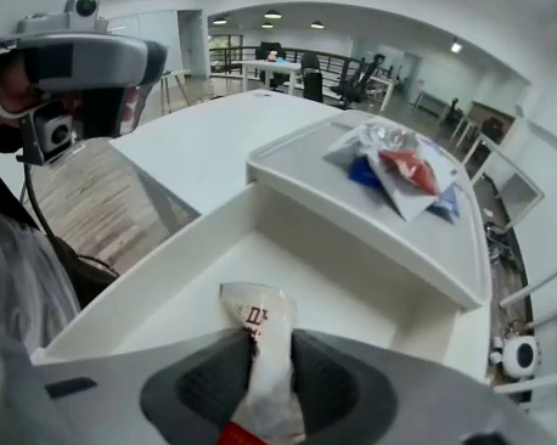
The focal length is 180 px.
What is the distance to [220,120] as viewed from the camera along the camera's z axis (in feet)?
1.324

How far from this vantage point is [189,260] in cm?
11.6

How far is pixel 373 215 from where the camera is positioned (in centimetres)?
10.8

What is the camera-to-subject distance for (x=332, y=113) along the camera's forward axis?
1.683 feet

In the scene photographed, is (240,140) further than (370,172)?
Yes

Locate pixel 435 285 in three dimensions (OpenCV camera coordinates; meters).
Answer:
(0.088, 0.033, 0.080)

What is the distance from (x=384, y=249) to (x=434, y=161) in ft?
0.317

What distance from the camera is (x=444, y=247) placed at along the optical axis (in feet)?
0.311

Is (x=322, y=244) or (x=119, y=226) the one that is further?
(x=119, y=226)

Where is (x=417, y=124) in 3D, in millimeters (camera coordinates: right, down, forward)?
(3186, -2304, 3431)

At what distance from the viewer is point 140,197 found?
1.262 m

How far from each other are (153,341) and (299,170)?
160 mm

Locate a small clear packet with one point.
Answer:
[253,317]

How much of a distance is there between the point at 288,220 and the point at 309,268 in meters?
0.047

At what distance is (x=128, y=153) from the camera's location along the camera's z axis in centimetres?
29.3

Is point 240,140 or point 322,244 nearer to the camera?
point 322,244

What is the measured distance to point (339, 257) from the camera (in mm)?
144

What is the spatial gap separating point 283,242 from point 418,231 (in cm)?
10.1
